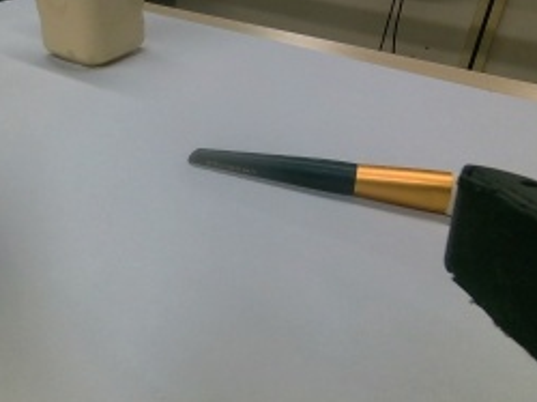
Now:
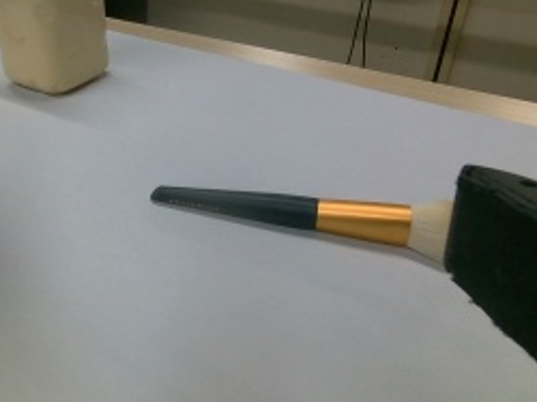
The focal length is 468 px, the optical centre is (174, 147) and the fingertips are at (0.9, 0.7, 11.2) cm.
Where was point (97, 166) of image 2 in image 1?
[134, 131]
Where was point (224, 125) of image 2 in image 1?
[259, 98]
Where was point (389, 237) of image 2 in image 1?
[428, 203]
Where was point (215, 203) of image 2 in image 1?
[254, 166]
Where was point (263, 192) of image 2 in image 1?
[302, 156]
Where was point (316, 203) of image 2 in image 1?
[355, 168]
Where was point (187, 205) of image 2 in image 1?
[225, 168]
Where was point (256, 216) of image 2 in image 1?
[294, 179]
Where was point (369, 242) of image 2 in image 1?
[407, 208]
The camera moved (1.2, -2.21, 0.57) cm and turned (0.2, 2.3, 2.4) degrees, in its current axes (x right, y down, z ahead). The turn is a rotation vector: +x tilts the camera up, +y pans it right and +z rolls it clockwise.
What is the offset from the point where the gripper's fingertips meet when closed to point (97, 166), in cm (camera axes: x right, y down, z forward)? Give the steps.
Match in image 1: (134, 131)
Lens distortion: small
Corrected for the turn = (134, 131) rotated by (-0.2, -2.3, -2.4) degrees = (114, 135)
Shift in y = 135 - 166 = -31 px
Pixels from centre = 135 - 147 = -12 px
Depth = (focal length × move down - pixels from centre × move ahead) / shift = (468 × (-2.21) - (-12) × 0.57) / (-31) = (-1034.28 - (-6.84)) / (-31) = -1027.44 / (-31) = 33.1 cm
Right of the camera = (x - centre x) × depth / focal length = (97 - 174) × 33.1 / 468 = -5.4 cm
Down from the camera = (y - centre y) × depth / focal length = (166 - 147) × 33.1 / 468 = 1.3 cm
Offset = (right, down, depth) - fingertips = (-5.4, 1.3, 33.1) - (0.9, 0.7, 11.2) = (-6.3, 0.6, 21.9) cm
Would the fingertips close on that exact spot? no
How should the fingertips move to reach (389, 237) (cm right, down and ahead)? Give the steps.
Match in image 1: (428, 203)
Lens distortion: small
Corrected for the turn = (428, 203) rotated by (-0.2, -2.3, -2.4) degrees = (406, 193)
Shift in y = 193 - 237 = -44 px
Pixels from centre = 193 - 147 = 46 px
Depth = (focal length × move down - pixels from centre × move ahead) / shift = (468 × (-2.21) - 46 × 0.57) / (-44) = (-1034.28 - 26.22) / (-44) = -1060.5 / (-44) = 24.1 cm
Right of the camera = (x - centre x) × depth / focal length = (389 - 174) × 24.1 / 468 = 11.1 cm
Down from the camera = (y - centre y) × depth / focal length = (237 - 147) × 24.1 / 468 = 4.6 cm
Offset = (right, down, depth) - fingertips = (11.1, 4.6, 24.1) - (0.9, 0.7, 11.2) = (10.2, 3.9, 12.9) cm
Would the fingertips close on that exact spot? no
